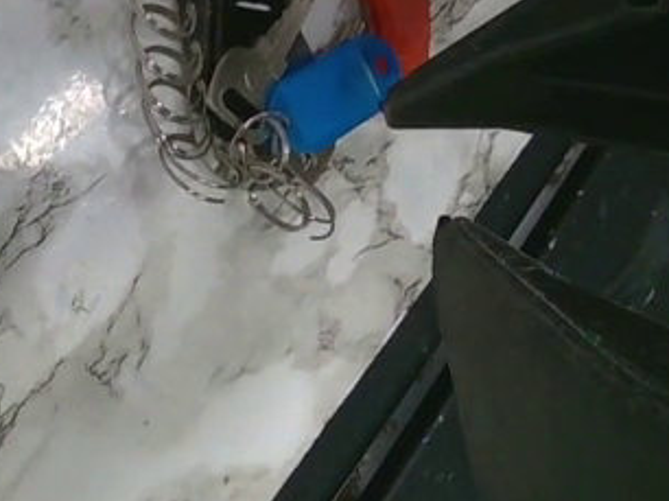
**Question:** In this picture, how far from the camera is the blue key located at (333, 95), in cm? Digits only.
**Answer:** 23.8

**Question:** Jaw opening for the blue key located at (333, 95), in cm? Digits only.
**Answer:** 2.2

